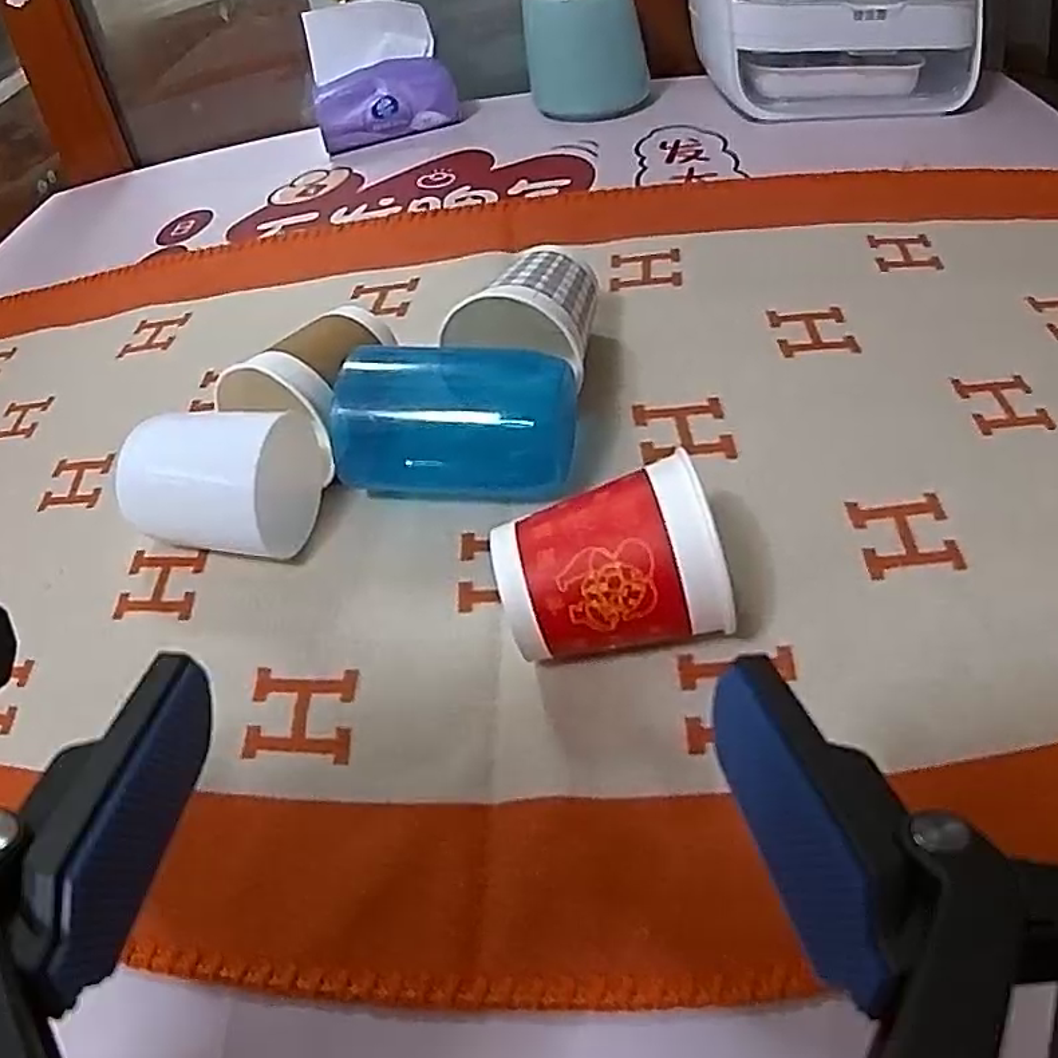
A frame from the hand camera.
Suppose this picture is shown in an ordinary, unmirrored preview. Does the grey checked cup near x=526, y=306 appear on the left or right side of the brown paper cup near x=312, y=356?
Right.

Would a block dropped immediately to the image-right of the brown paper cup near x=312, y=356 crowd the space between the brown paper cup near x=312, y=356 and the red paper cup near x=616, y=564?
Yes.

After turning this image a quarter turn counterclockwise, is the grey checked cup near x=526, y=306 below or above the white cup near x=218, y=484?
Above.

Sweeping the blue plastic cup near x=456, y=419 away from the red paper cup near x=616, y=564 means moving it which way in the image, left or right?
Left.

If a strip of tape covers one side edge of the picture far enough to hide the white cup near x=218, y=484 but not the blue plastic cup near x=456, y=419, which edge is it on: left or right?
Left.

